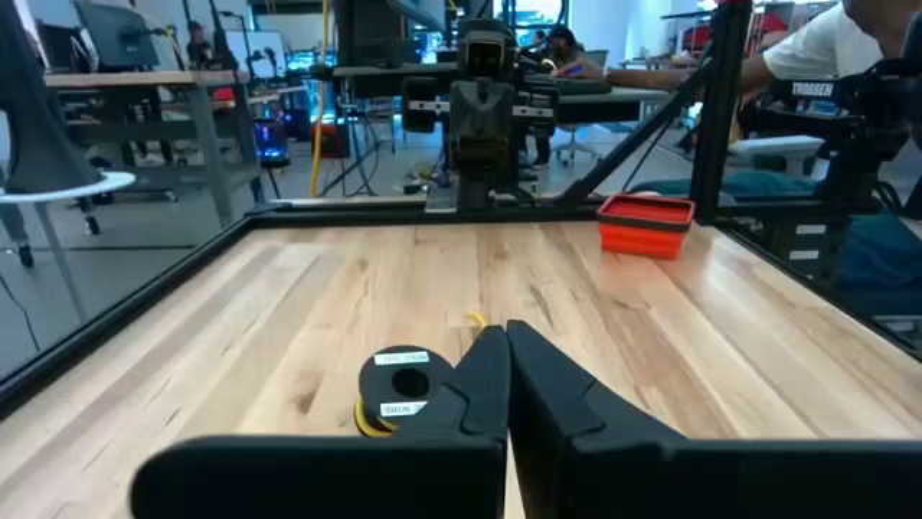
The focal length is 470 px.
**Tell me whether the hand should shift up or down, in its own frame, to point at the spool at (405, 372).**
down

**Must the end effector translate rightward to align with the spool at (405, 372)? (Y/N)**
N

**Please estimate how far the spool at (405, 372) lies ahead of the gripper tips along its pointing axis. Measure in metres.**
~0.178 metres

